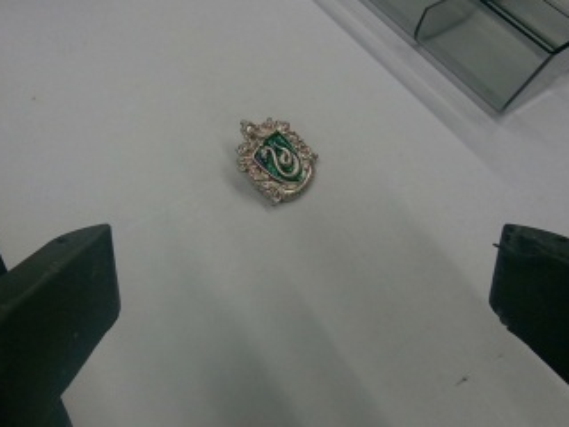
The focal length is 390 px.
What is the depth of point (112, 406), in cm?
13.1
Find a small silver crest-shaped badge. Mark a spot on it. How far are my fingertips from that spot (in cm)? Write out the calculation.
Where the fingertips would meet: at (300, 235), depth: about 11.2 cm
Small silver crest-shaped badge: at (276, 157), depth: about 16.7 cm
Ahead = object depth - fingertip depth = 16.7 - 11.2 = 5.5 cm
Right of the fingertips: about -0.6 cm
Down from the fingertips: about -3.0 cm
Distance = sqrt(ahead^2 + right^2 + down^2) = sqrt(5.5^2 + (-0.6)^2 + (-3.0)^2) = 6.3 cm
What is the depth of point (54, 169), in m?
0.17
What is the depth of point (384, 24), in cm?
22.4
